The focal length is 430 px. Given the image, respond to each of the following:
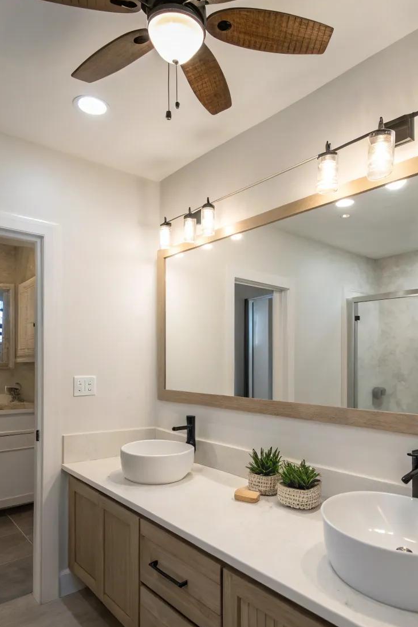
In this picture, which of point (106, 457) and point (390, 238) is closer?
point (390, 238)

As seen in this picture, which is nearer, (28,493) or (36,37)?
(36,37)

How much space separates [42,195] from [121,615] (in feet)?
6.69

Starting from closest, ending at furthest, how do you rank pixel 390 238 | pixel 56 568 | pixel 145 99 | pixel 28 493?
pixel 390 238 → pixel 145 99 → pixel 56 568 → pixel 28 493

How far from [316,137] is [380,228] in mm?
529

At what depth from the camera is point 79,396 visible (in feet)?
7.99

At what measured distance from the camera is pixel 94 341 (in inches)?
98.5

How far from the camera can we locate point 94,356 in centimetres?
250

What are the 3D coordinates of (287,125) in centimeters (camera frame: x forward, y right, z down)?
(193, 36, -86)

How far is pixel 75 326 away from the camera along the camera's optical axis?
96.0 inches

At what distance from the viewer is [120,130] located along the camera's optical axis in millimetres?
2188

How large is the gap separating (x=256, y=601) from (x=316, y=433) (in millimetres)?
688

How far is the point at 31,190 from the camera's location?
2.33 metres

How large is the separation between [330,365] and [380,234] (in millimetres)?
541

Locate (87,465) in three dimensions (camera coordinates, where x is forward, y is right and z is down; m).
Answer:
(2.32, -0.64, 0.80)

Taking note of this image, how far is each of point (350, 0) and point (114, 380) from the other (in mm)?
2115

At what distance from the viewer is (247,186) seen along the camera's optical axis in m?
2.12

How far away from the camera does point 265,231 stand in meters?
2.00

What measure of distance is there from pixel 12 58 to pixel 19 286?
9.12 feet

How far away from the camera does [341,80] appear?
66.4 inches

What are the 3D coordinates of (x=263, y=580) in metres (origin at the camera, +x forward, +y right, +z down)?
(1.14, 0.15, 0.71)

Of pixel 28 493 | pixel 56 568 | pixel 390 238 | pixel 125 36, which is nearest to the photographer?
pixel 125 36

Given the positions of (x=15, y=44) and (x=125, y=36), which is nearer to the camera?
(x=125, y=36)
